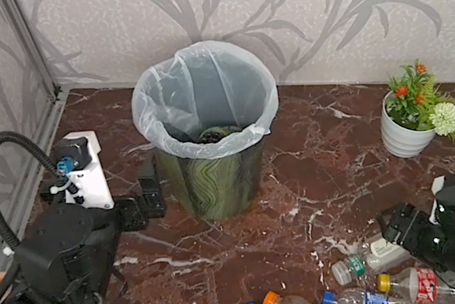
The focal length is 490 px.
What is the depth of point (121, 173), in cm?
107.0
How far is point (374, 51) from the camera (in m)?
1.20
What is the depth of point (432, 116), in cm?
98.2
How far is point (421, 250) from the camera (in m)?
0.74
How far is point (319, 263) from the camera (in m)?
0.94
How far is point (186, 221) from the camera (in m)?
1.00
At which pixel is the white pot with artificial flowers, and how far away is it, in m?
(416, 108), 0.995 m
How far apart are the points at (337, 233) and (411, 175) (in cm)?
22.4
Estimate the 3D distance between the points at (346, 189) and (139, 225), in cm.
55.5
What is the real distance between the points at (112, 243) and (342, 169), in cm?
62.9
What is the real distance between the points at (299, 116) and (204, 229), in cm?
36.2
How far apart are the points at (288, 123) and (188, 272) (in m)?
0.42
